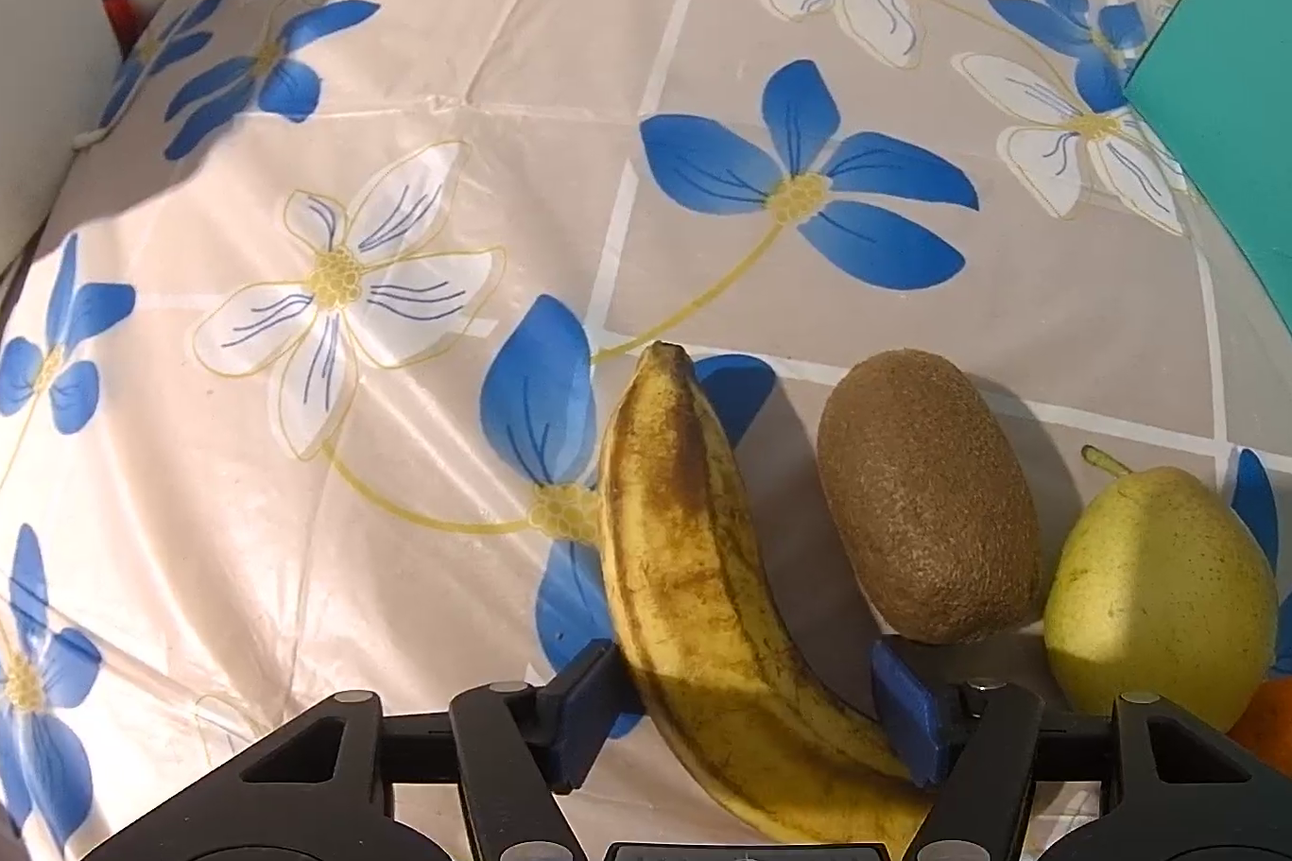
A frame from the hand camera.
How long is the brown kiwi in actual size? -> At its longest, the brown kiwi measures roughly 7.0 centimetres.
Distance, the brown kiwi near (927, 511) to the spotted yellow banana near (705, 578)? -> From the brown kiwi to the spotted yellow banana it is 4.8 centimetres.
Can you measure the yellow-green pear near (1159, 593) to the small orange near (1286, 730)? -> The yellow-green pear and the small orange sit about 7.1 centimetres from each other.
